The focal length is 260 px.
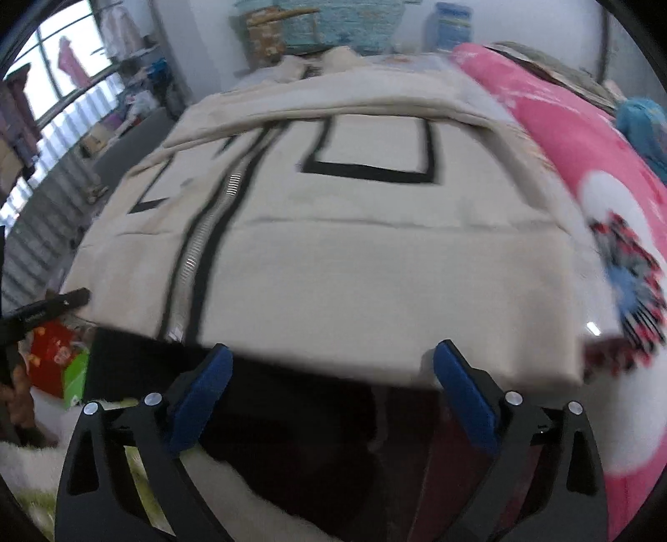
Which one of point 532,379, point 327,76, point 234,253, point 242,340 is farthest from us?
point 327,76

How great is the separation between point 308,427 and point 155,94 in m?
2.34

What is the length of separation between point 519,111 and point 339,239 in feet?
1.16

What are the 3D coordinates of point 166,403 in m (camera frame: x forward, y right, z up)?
(0.061, -0.052, -0.040)

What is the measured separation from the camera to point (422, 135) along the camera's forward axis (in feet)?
0.71

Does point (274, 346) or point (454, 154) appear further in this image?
point (454, 154)

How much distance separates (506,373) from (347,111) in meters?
0.29

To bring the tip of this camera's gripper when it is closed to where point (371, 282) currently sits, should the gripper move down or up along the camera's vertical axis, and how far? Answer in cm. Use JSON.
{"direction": "up", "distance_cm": 3.2}

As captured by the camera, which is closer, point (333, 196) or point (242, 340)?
point (242, 340)

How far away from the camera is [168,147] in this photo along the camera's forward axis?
30.3 centimetres

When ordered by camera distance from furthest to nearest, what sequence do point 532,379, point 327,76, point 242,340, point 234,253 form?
point 327,76, point 234,253, point 242,340, point 532,379

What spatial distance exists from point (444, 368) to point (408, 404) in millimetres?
25

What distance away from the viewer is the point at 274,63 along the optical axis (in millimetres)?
1008

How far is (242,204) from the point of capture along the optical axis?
0.635 ft

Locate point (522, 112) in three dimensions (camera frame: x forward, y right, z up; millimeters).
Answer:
(233, 277, 235)

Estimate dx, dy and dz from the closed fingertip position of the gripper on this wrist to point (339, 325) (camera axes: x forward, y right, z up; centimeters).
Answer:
(0.5, 0.4, 1.0)

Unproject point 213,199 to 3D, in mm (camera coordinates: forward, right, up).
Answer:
(204, -103, 67)

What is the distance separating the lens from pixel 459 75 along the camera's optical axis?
0.33 meters

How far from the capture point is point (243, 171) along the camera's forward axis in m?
0.22

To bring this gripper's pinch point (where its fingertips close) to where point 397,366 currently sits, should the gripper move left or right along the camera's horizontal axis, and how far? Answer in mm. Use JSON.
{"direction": "right", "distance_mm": 32}

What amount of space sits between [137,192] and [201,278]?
23.6 centimetres

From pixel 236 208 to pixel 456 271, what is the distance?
0.546 ft

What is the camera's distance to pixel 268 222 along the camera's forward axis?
0.588ft

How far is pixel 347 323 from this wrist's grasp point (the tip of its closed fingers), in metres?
0.01

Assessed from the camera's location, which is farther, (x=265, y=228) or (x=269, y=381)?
(x=265, y=228)

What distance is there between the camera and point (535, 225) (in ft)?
0.43

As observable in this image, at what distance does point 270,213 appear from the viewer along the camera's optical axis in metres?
0.18
